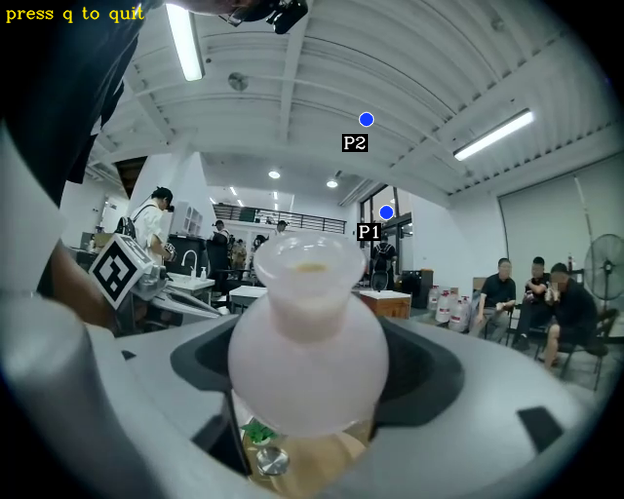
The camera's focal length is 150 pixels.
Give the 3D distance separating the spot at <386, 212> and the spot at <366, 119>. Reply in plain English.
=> I'd say 4.85 meters.
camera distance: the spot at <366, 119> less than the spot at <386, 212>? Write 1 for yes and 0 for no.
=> 1
